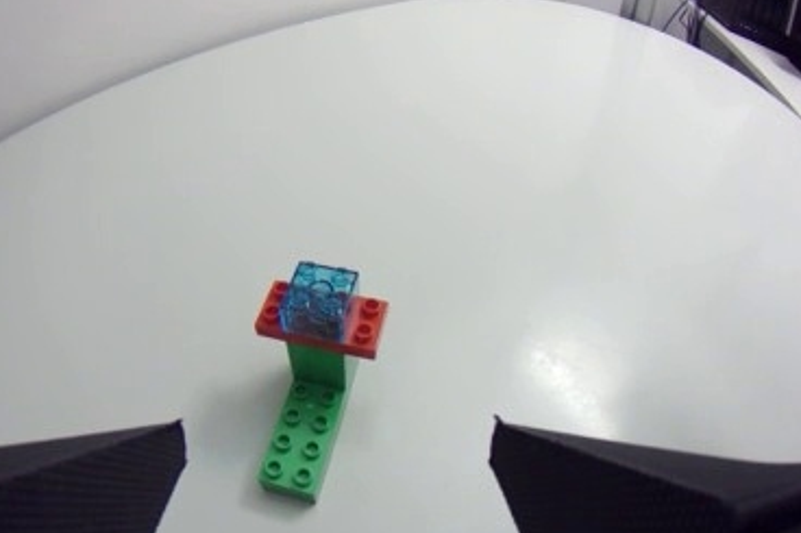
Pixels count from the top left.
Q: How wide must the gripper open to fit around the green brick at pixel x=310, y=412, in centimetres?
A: 3.2 centimetres.
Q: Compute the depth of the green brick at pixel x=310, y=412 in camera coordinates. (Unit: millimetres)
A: 270 millimetres.
